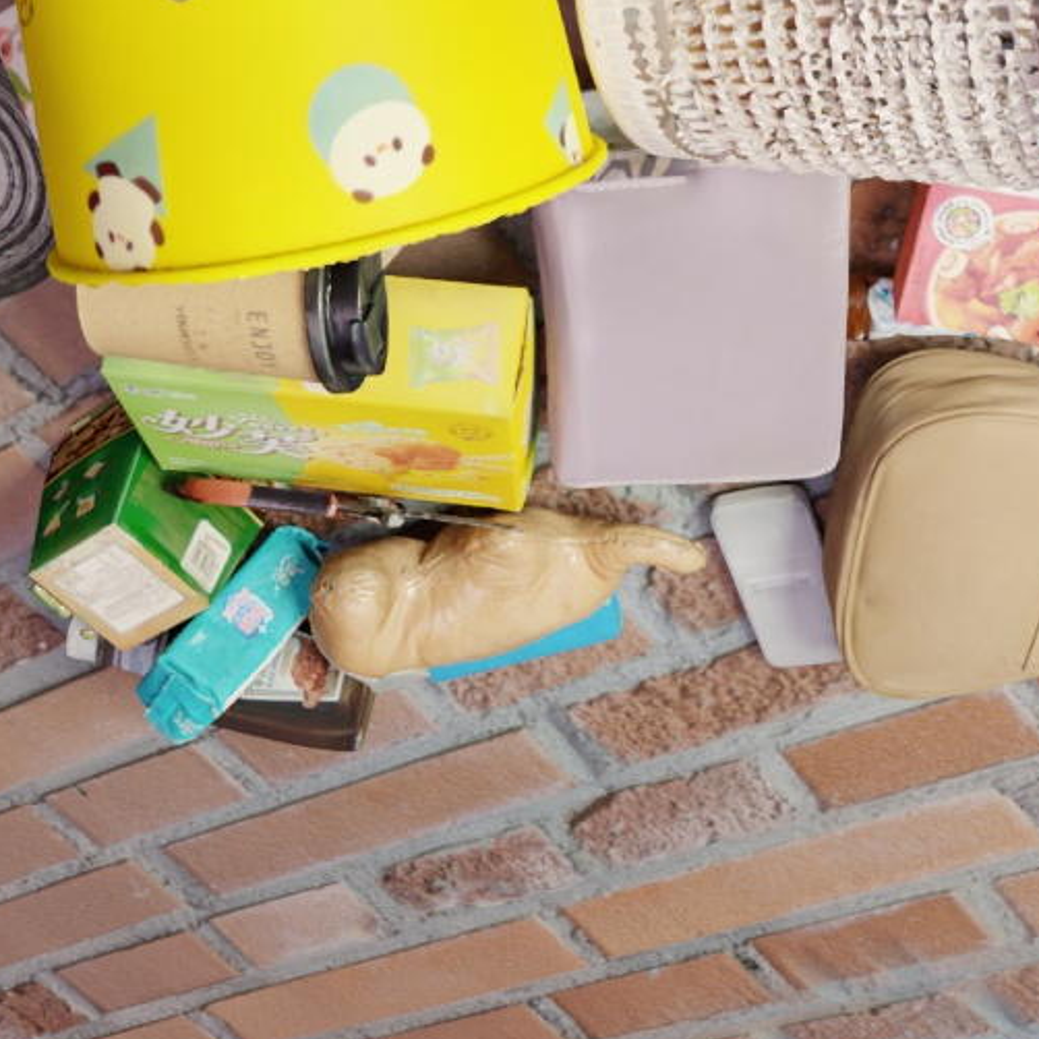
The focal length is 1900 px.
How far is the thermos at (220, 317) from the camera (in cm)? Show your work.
Edge pixels: (87, 345), (388, 311)
Actual size across the view ≈ 14.0 cm
Size in pixels = √((388 − 87)² + (345 − 311)²) = 303 px
Depth = focal length × actual size ÷ size in pixels = 1900 × 14.0 ÷ 303 = 87.8 cm
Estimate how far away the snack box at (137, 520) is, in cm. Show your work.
Edge pixels: (46, 470), (207, 606)
Actual size across the view ≈ 12.2 cm
Size in pixels = √((207 − 46)² + (606 − 470)²) = 211 px
Depth = focal length × actual size ÷ size in pixels = 1900 × 12.2 ÷ 211 = 109.9 cm
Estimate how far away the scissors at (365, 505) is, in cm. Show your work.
Edge pixels: (176, 487), (514, 528)
Actual size across the view ≈ 18.3 cm
Size in pixels = √((514 − 176)² + (528 − 487)²) = 340 px
Depth = focal length × actual size ÷ size in pixels = 1900 × 18.3 ÷ 340 = 102.3 cm
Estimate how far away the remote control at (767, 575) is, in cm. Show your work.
Edge pixels: (754, 486), (799, 667)
Actual size across the view ≈ 10.6 cm
Size in pixels = √((799 − 754)² + (667 − 486)²) = 187 px
Depth = focal length × actual size ÷ size in pixels = 1900 × 10.6 ÷ 187 = 107.7 cm
